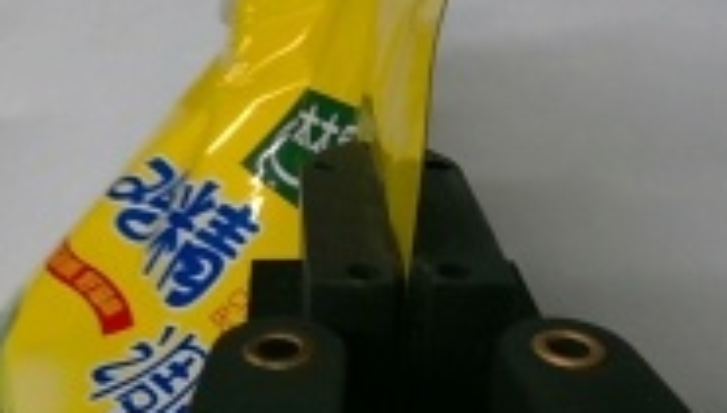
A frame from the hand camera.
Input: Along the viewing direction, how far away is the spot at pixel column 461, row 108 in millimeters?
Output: 205 mm
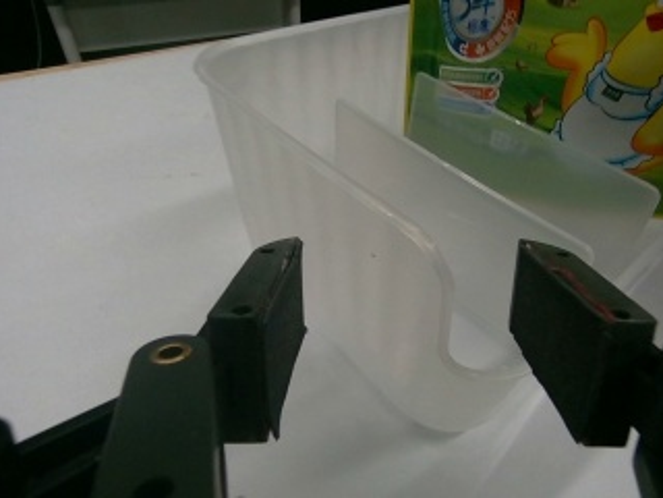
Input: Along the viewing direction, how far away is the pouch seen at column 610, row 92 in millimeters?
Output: 189 mm
